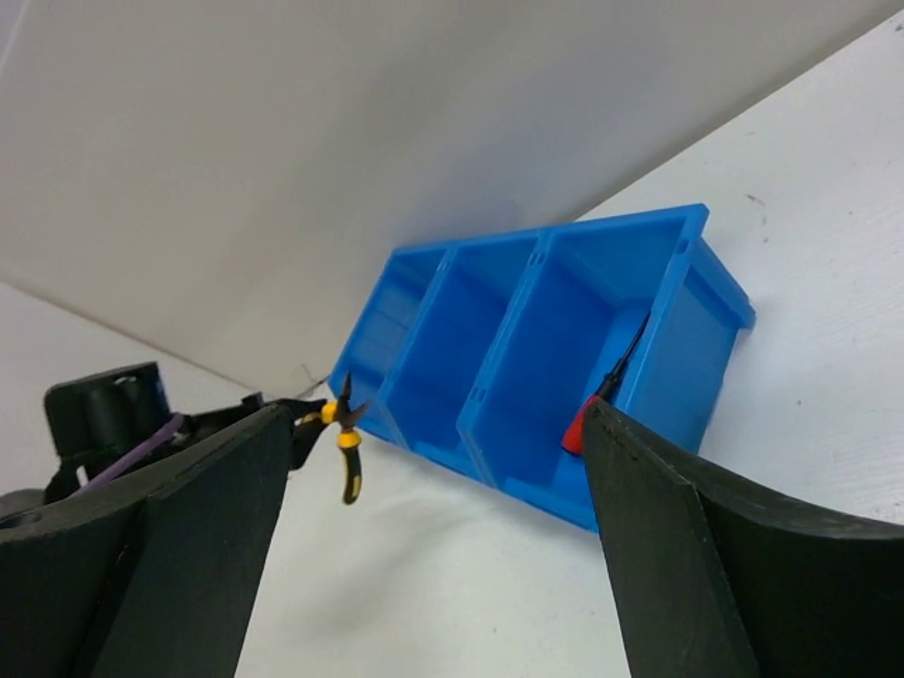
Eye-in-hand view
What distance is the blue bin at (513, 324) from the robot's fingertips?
33.6cm
